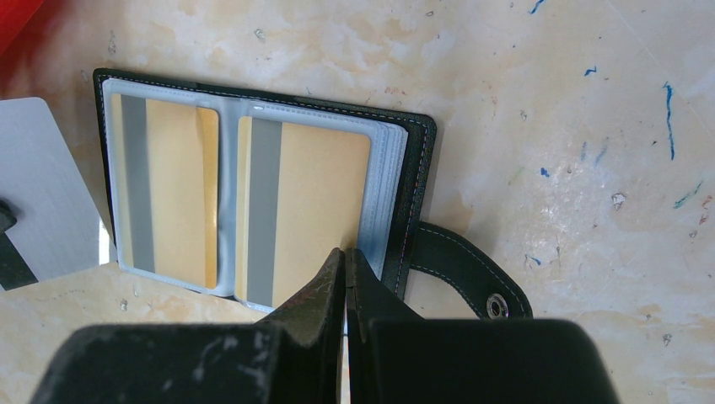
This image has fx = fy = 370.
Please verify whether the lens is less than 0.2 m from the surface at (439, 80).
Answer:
Yes
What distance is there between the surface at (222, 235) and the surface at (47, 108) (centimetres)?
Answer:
Roughly 8.6 cm
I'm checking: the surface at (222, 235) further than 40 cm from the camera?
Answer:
No
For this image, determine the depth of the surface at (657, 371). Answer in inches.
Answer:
Roughly 5.4 in
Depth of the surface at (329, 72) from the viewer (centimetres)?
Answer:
Roughly 14.4 cm
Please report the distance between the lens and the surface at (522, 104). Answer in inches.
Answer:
Roughly 5.0 in
